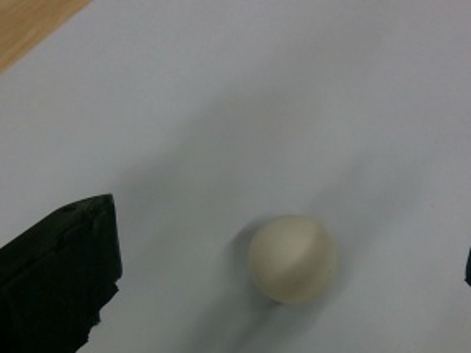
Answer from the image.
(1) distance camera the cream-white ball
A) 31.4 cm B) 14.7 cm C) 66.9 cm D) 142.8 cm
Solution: B
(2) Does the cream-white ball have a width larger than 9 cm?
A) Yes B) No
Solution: B
